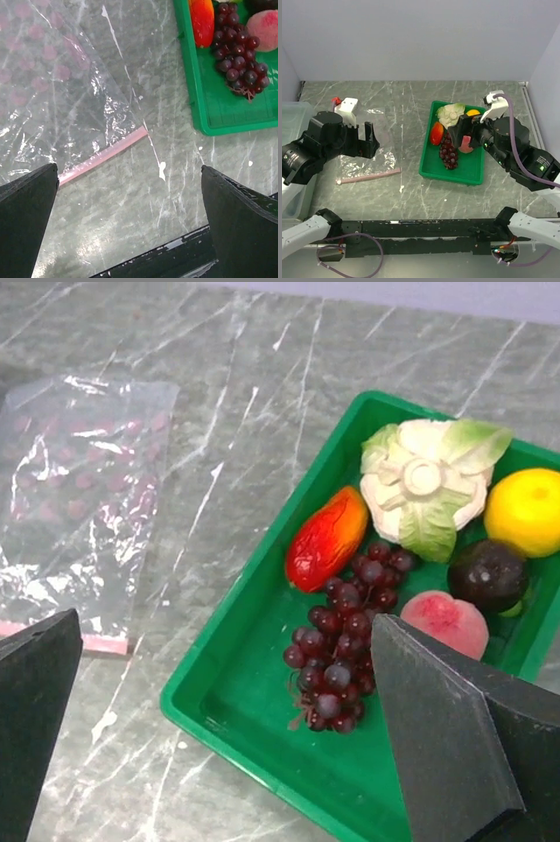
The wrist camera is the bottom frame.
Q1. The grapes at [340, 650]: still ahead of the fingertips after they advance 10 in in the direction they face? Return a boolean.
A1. False

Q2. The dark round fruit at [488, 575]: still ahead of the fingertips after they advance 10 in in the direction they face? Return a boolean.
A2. False

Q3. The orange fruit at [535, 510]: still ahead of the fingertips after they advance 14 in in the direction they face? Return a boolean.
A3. False

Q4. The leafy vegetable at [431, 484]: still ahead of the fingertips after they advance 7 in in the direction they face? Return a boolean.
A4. True

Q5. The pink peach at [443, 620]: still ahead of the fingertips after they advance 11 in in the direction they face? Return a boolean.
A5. False

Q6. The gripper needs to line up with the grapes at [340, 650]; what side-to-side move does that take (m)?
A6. 0.08 m right

